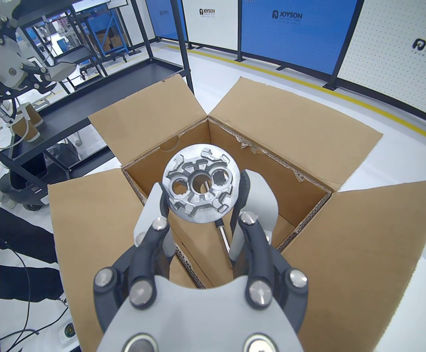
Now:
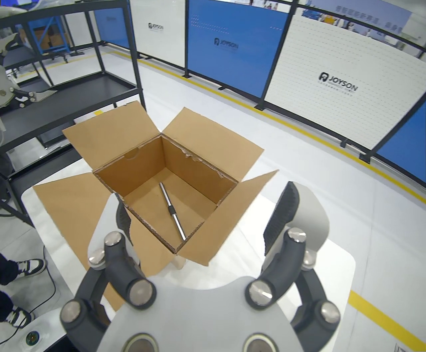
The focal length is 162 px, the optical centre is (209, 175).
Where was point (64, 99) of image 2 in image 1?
[113, 88]
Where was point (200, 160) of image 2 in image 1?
[264, 152]
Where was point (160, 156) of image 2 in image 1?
hidden
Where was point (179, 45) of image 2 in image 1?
[231, 26]
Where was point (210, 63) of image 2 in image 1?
[267, 40]
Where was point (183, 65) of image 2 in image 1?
[236, 48]
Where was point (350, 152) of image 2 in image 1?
out of view
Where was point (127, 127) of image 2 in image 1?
[166, 109]
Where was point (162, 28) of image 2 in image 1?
[214, 12]
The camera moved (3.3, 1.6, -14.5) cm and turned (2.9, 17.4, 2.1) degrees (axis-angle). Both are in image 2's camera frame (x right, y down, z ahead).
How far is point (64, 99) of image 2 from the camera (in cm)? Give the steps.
In image 1: (113, 88)
Lens distortion: too large to triangulate
Estimated depth ≈ 67.7 cm
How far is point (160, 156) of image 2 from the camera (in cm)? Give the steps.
In image 1: hidden, so can't triangulate
Estimated depth ≈ 57.6 cm
